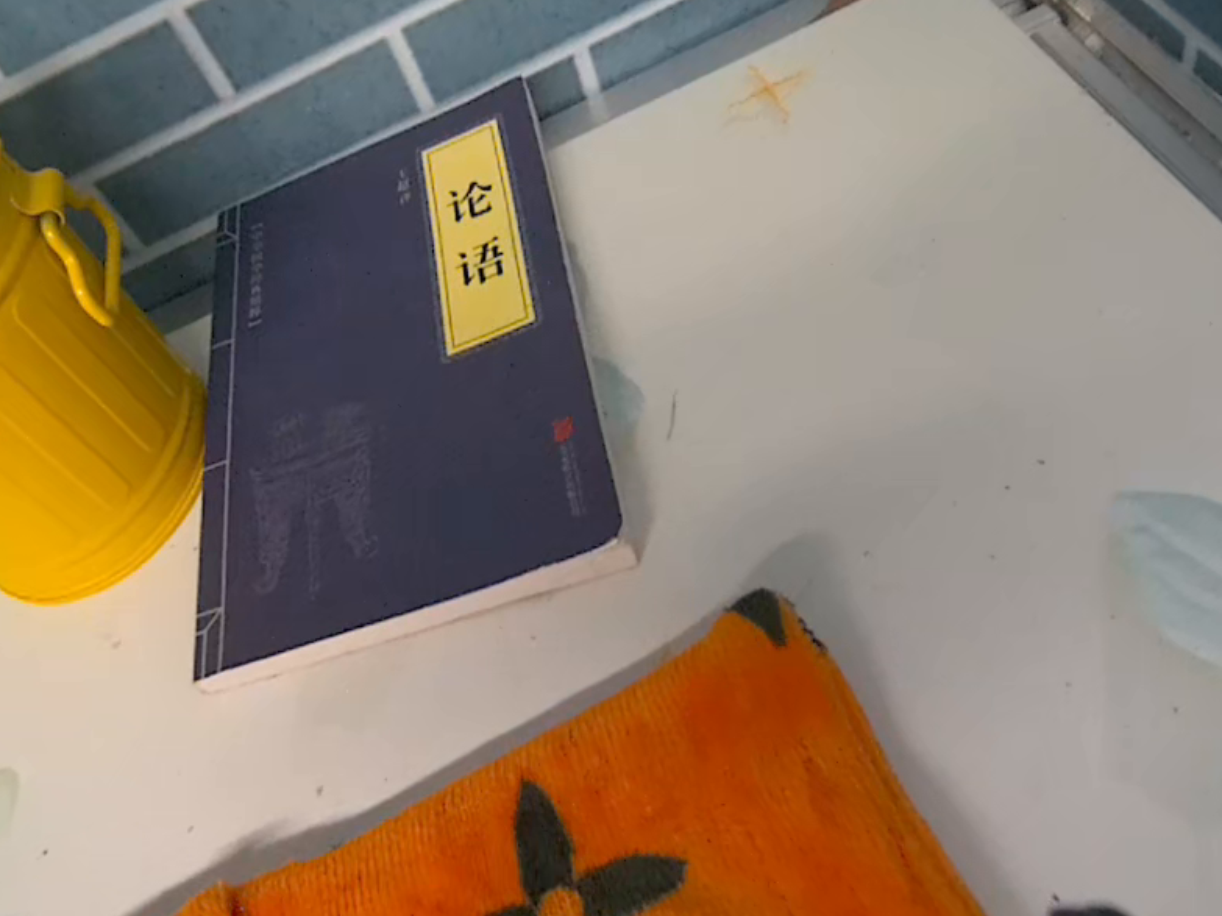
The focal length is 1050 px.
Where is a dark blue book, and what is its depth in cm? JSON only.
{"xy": [414, 478], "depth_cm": 31.5}
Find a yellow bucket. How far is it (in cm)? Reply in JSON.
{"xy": [8, 408], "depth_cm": 29.2}
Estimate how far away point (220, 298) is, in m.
0.386
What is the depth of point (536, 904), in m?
0.245
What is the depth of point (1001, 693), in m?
0.245
